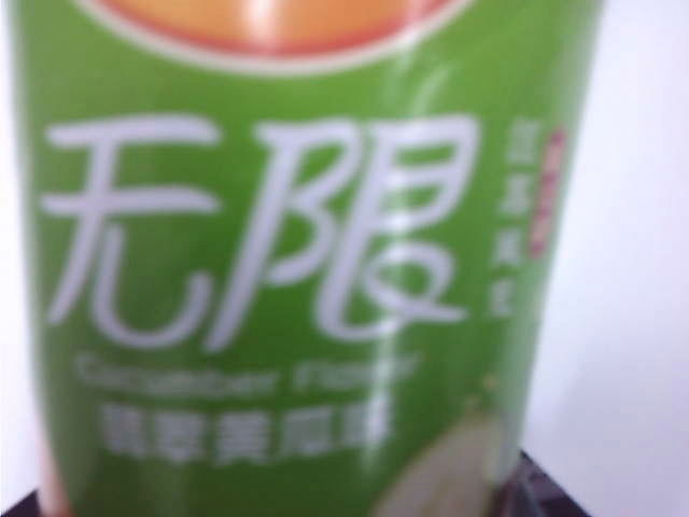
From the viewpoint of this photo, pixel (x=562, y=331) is 107 millimeters away.
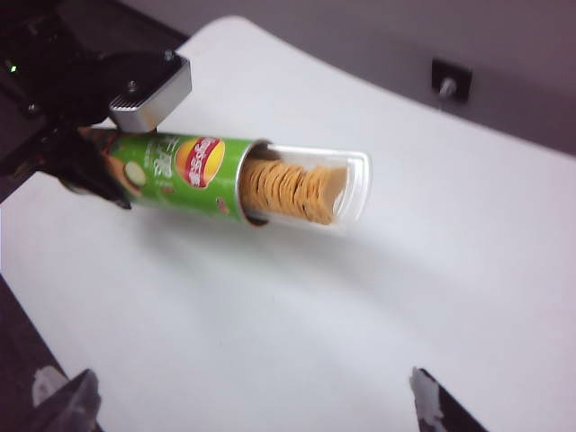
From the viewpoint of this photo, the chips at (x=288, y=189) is 274 millimeters away.
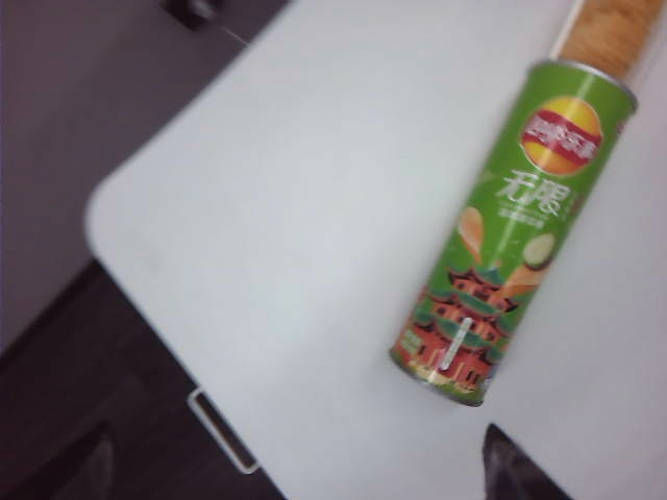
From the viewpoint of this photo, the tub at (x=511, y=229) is 277 millimeters away.
